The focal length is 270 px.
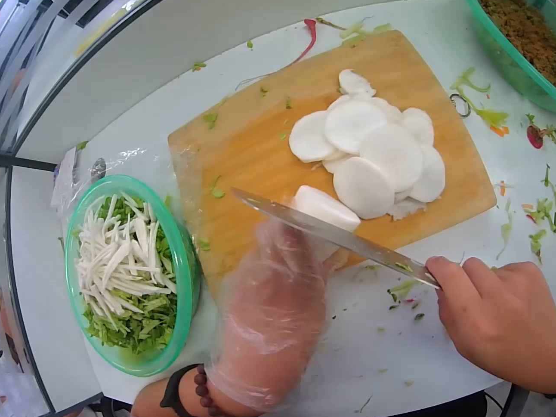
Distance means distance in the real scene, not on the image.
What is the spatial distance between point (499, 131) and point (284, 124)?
0.800 feet

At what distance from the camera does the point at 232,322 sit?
0.171m

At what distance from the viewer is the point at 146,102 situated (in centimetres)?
35.5

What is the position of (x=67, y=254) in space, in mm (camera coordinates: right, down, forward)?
(-298, 57, 284)

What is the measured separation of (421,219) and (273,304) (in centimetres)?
15.2

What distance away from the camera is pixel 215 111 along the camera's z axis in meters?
0.290

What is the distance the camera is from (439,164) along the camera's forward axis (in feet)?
0.679

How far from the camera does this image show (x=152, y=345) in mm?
253

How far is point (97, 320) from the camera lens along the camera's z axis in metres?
0.245

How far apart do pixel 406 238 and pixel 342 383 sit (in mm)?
167

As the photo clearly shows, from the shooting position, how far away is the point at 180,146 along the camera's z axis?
30.1cm

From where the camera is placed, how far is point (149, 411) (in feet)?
0.659

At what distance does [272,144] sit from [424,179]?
0.150 meters

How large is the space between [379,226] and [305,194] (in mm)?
75

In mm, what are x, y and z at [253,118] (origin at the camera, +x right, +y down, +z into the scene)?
(-26, -98, 274)

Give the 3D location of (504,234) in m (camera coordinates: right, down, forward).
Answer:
(0.238, 0.019, 0.200)

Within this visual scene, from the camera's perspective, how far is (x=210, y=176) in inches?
11.14
